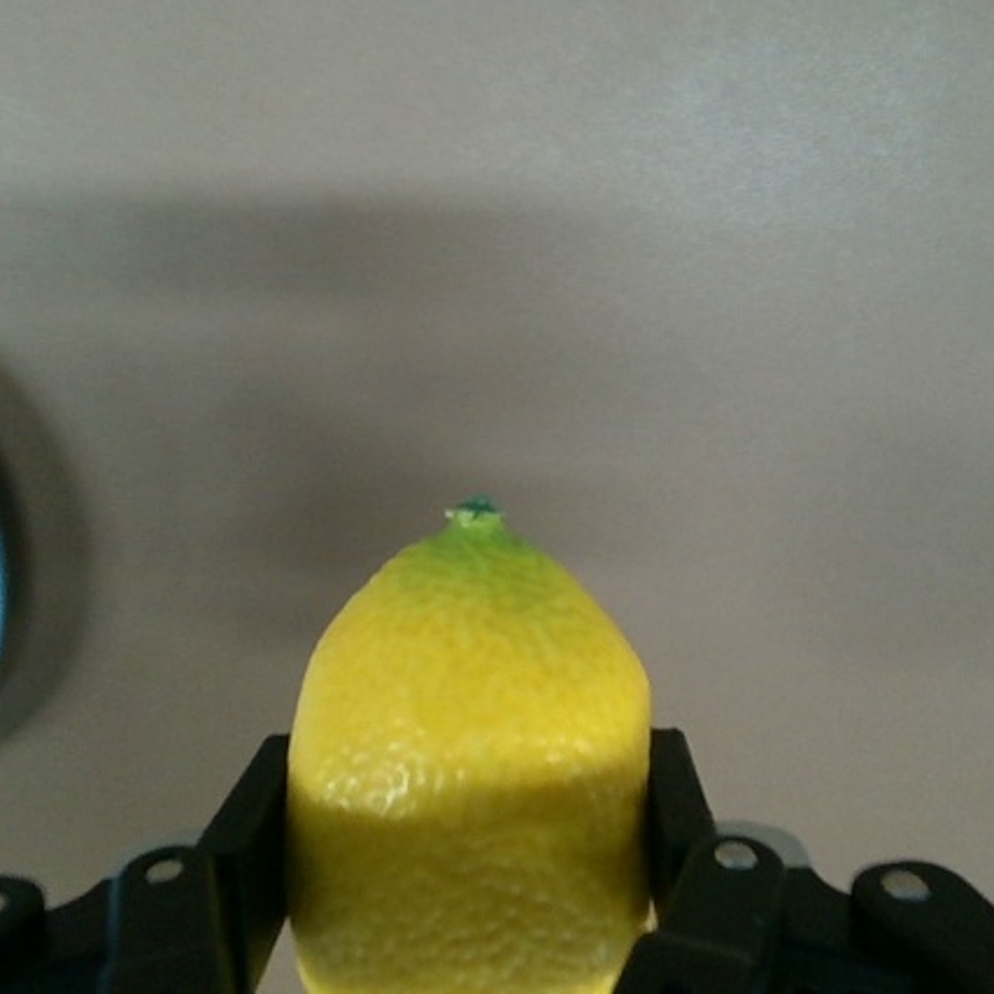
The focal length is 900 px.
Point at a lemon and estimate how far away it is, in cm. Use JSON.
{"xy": [464, 843], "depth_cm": 11.8}
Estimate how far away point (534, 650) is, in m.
0.130
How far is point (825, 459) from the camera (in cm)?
30.9
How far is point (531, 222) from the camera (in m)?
0.290
